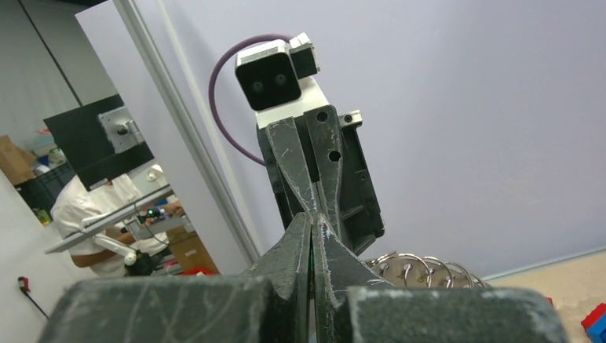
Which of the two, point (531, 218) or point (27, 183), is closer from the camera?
point (531, 218)

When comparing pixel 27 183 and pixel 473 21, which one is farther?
pixel 27 183

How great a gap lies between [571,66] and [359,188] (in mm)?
686

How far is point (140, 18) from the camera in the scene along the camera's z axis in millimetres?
667

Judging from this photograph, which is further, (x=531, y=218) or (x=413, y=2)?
(x=531, y=218)

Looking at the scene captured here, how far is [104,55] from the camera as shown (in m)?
0.896

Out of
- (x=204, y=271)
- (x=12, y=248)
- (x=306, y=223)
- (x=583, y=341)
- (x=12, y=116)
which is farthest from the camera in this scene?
(x=12, y=116)

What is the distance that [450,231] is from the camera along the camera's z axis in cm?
80.8

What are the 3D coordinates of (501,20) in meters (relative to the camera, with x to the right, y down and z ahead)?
(0.384, -0.292, 0.647)

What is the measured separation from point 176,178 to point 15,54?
3312 mm

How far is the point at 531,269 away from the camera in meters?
0.770

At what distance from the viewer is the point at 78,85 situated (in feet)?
12.394

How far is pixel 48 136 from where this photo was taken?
121.36 inches

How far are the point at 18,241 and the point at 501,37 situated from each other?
3.064 meters

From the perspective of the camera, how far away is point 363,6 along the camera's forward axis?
67.2 centimetres

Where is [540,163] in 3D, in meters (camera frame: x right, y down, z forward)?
(0.526, -0.017, 0.731)

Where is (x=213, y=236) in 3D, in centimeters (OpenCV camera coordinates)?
(-27.5, 20.2, 106.2)

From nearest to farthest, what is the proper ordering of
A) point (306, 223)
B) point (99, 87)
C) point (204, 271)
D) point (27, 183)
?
point (306, 223), point (204, 271), point (27, 183), point (99, 87)

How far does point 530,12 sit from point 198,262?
1220 millimetres

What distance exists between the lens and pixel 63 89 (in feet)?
11.656

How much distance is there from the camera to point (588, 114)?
68.7cm

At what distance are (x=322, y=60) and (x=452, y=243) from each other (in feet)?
1.748

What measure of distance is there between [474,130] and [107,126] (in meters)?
0.999
